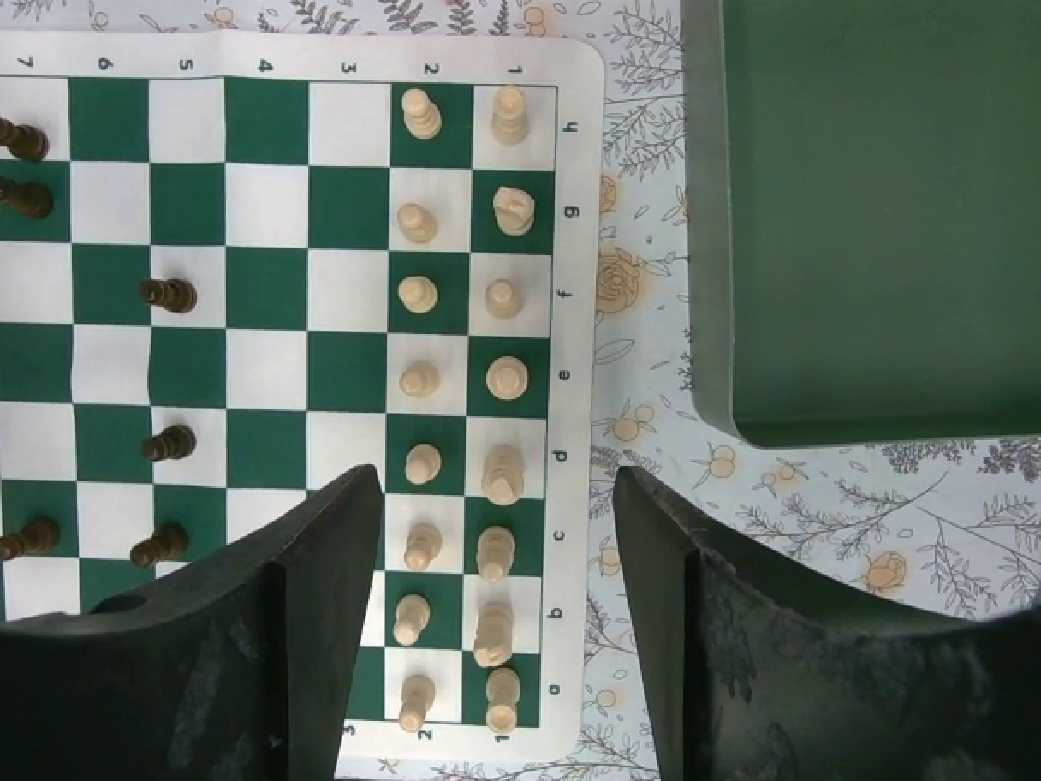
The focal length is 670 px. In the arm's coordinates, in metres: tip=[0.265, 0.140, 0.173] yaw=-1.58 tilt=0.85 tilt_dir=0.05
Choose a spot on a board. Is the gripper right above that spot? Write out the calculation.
Board: pixel (243, 165)
Spot straight below the gripper: (517, 433)
Gap right in the image: about -0.123 m
Gap up in the image: about 0.122 m
Image right, in the arm's axes = (cos(yaw), sin(yaw)) = (cos(-1.58), sin(-1.58)) = (-0.009, -1.000)
Image up, in the arm's axes = (-sin(yaw), cos(yaw)) = (1.000, -0.009)
Move = gap right * image right + gap up * image up = -0.123 * (-0.009, -1.000) + 0.122 * (1.000, -0.009) = (0.123, 0.122) m
Goal = tip + move = (0.265, 0.140) + (0.123, 0.122) = (0.388, 0.262) m
Length of the move = sqrt(0.123^2 + 0.122^2) = 0.173 m
Lined up (within 0.02 m)? 0.173 >= 0.02, so no
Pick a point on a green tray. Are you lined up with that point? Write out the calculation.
Green tray: pixel (863, 117)
Spot straight below the gripper: (517, 433)
Gap right in the image: about 0.155 m
Gap up in the image: about 0.140 m
Image right, in the arm's axes = (cos(yaw), sin(yaw)) = (cos(-1.58), sin(-1.58)) = (-0.009, -1.000)
Image up, in the arm's axes = (-sin(yaw), cos(yaw)) = (1.000, -0.009)
Move = gap right * image right + gap up * image up = 0.155 * (-0.009, -1.000) + 0.140 * (1.000, -0.009) = (0.139, -0.156) m
Goal = tip + move = (0.265, 0.140) + (0.139, -0.156) = (0.404, -0.016) m
Length of the move = sqrt(0.139^2 + (-0.156)^2) = 0.209 m
Lined up (within 0.02 m)? 0.209 >= 0.02, so no
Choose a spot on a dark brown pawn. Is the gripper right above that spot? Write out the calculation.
Dark brown pawn: pixel (38, 536)
Spot straight below the gripper: (517, 433)
Gap right in the image: about -0.223 m
Gap up in the image: about -0.047 m
Image right, in the arm's axes = (cos(yaw), sin(yaw)) = (cos(-1.58), sin(-1.58)) = (-0.009, -1.000)
Image up, in the arm's axes = (-sin(yaw), cos(yaw)) = (1.000, -0.009)
Move = gap right * image right + gap up * image up = -0.223 * (-0.009, -1.000) + (-0.047) * (1.000, -0.009) = (-0.045, 0.223) m
Goal = tip + move = (0.265, 0.140) + (-0.045, 0.223) = (0.220, 0.363) m
Length of the move = sqrt((-0.045)^2 + 0.223^2) = 0.227 m
Lined up (within 0.02 m)? 0.227 >= 0.02, so no
